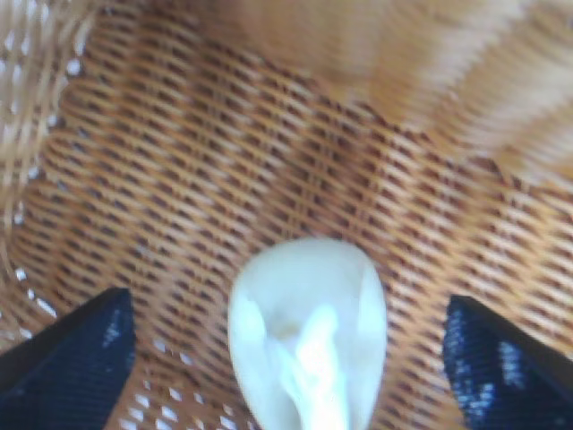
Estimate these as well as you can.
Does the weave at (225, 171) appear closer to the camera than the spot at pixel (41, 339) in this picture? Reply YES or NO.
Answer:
NO
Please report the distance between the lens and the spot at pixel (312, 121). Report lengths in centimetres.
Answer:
15.8 cm
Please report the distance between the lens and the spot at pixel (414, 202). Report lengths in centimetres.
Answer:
15.7 cm
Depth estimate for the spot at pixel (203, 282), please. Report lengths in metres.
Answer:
0.168 m
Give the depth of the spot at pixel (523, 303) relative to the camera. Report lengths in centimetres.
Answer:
15.6 cm
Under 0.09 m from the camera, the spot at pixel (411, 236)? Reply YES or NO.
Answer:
NO
